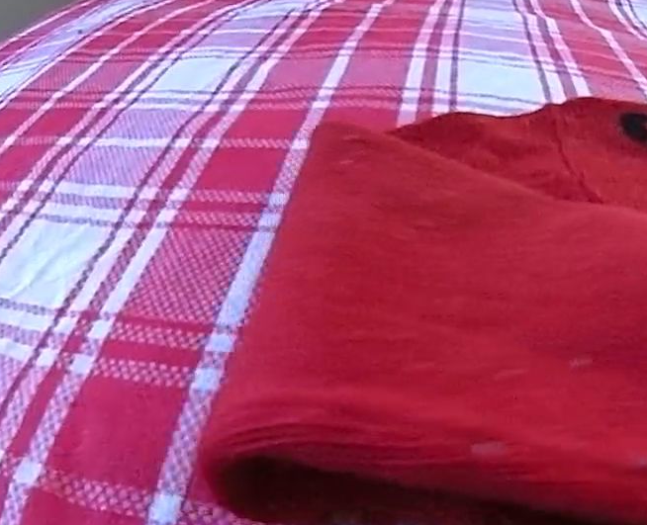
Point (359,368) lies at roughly 11.1 cm from the camera.
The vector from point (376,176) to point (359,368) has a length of 8.2 cm.
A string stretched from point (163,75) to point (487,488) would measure 31.2 cm.
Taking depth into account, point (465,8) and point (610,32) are 11.1 cm apart.
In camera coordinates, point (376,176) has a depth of 17.9 cm.
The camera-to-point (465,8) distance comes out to 43.8 cm.
